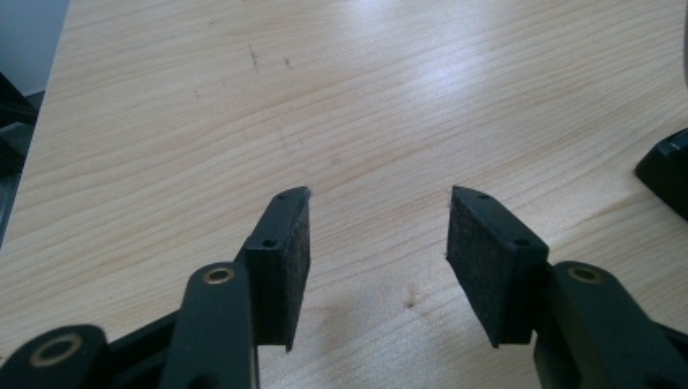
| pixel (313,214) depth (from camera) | 6.4 in |
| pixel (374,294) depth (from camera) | 5.4 in |
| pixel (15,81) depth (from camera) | 48.0 in |
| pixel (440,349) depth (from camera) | 4.8 in |
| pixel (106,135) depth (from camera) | 8.5 in |
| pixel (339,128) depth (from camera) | 7.7 in |
